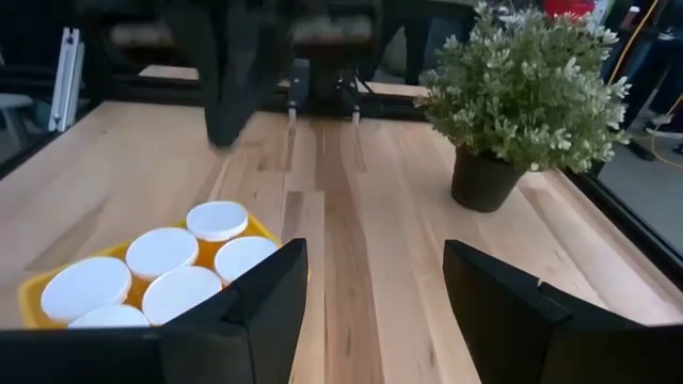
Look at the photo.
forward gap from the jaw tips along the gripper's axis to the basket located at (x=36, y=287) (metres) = 0.087
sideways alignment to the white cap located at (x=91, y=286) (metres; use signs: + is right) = -0.168
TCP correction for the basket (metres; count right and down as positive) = [-0.208, 0.077]
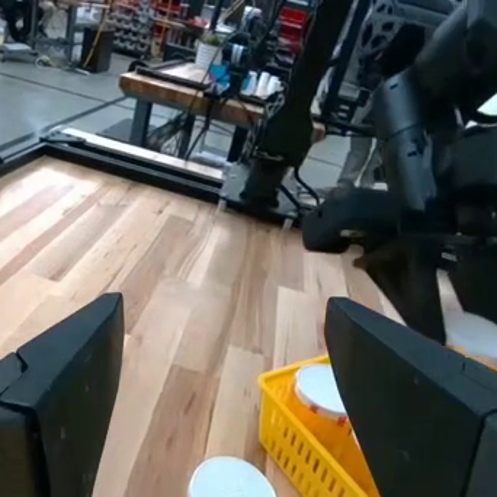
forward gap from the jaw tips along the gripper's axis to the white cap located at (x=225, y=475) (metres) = 0.087
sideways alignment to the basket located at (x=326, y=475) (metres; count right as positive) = 0.073
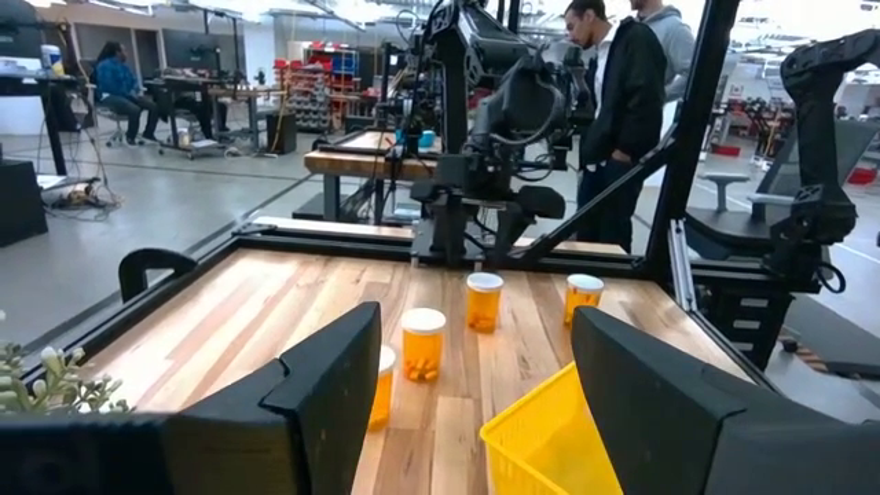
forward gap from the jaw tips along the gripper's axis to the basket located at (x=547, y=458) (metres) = 0.194
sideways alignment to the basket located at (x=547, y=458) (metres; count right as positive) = 0.077
